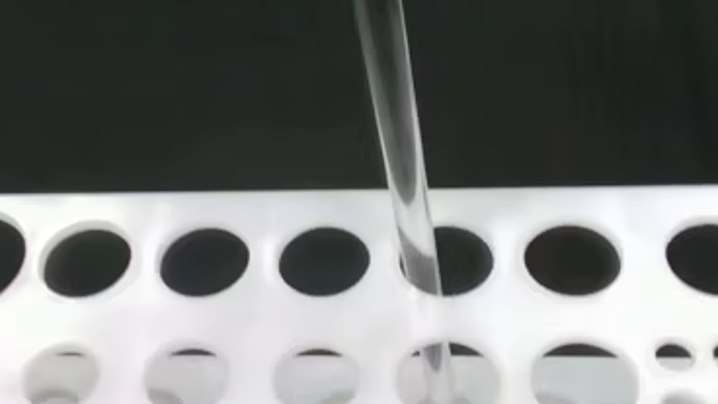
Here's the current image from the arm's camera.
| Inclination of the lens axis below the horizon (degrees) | 53 |
